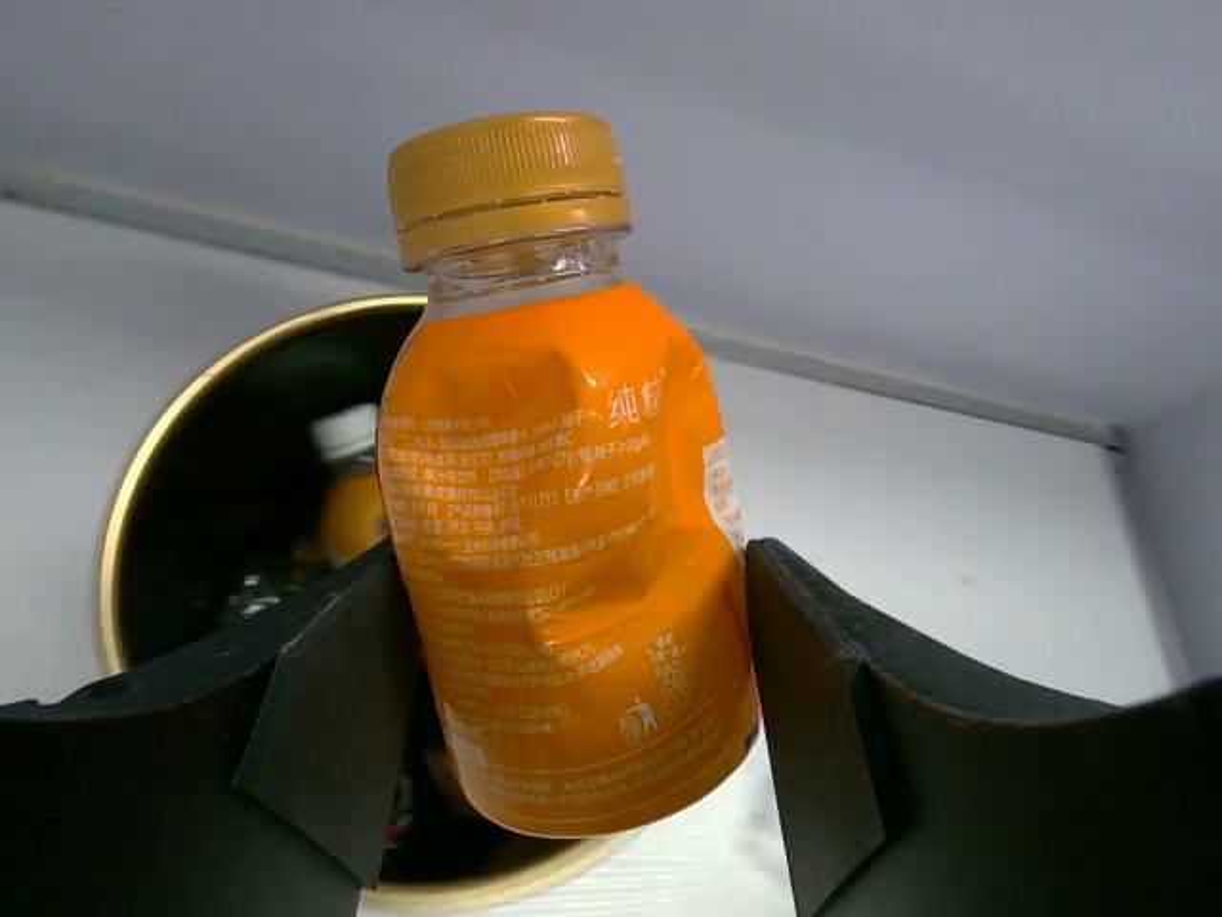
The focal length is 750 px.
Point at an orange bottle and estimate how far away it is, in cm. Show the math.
Pixel: (554, 467)
Endpoints: (475, 120), (635, 826)
Apparent size = √((635 - 475)² + (826 - 120)²) = 724 px
Physical size ≈ 10.9 cm
Depth = focal length · physical size / apparent size = 750 · 10.9 / 724 = 11.3 cm
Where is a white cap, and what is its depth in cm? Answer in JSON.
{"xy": [340, 434], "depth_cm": 34.1}
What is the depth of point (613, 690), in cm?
11.3
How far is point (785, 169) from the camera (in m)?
0.542
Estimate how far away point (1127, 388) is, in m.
0.799
